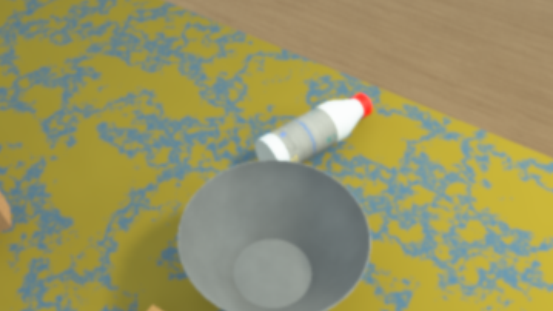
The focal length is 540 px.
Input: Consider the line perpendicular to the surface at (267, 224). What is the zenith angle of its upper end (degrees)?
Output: approximately 52°
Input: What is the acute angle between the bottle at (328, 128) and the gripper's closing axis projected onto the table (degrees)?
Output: approximately 34°
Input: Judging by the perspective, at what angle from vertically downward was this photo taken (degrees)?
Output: approximately 41°
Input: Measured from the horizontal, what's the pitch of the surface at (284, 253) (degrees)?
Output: approximately 0°
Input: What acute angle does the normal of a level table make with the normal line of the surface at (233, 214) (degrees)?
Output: approximately 55°
